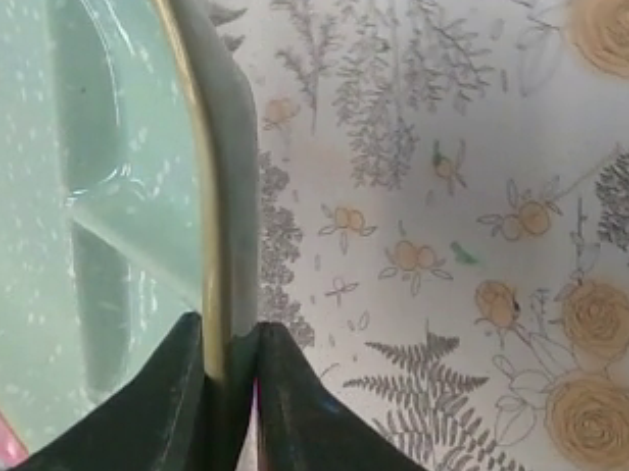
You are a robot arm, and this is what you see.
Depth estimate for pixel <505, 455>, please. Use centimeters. Approx. 33.4 centimeters
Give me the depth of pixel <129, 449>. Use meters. Approx. 0.083 meters
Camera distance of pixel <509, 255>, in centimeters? Approx. 31.6 centimeters
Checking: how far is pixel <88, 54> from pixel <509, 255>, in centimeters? Approx. 19.9 centimeters
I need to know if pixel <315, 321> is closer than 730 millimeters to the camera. Yes
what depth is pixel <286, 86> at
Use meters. Approx. 0.372 meters
